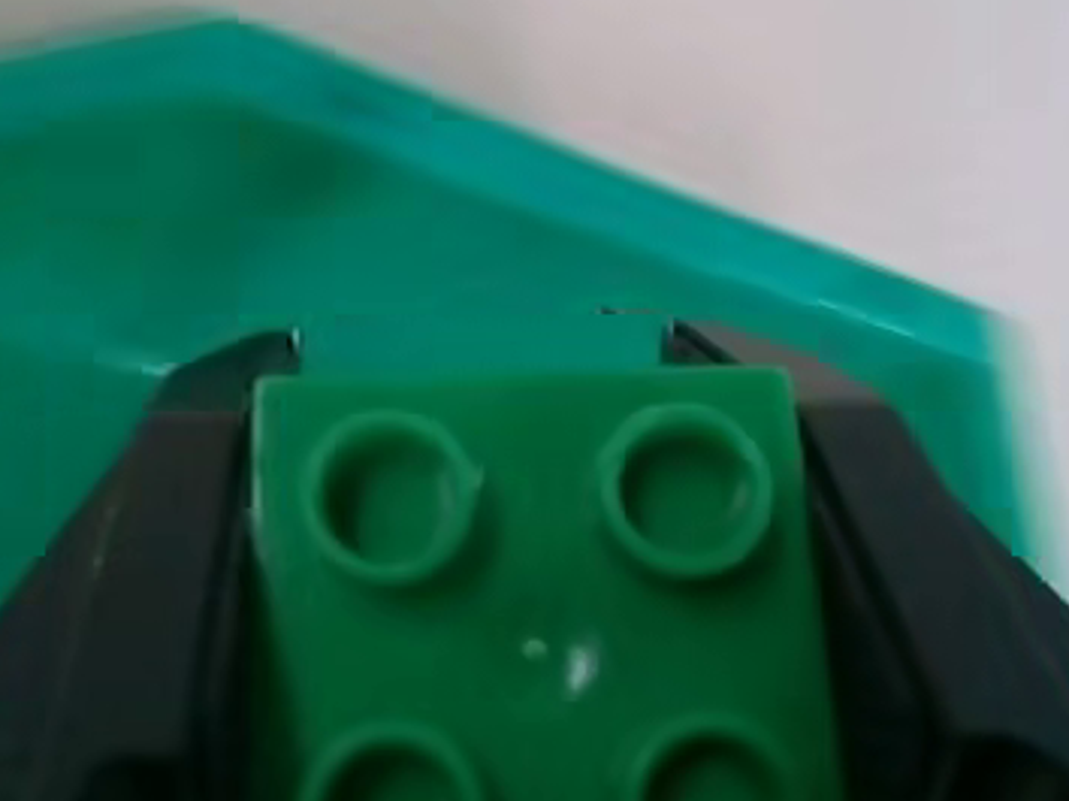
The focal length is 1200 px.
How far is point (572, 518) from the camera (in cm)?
6.8
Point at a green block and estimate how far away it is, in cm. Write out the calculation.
Position in the image: (542, 717)
Endpoints: (255, 678), (825, 678)
Apparent size = 825 − 255 = 570 px
Actual size ≈ 3.1 cm
Depth = focal length × actual size ÷ apparent size = 1200 × 3.1 ÷ 570 = 6.5 cm
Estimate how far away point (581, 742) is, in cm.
6.4
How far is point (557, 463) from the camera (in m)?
0.069
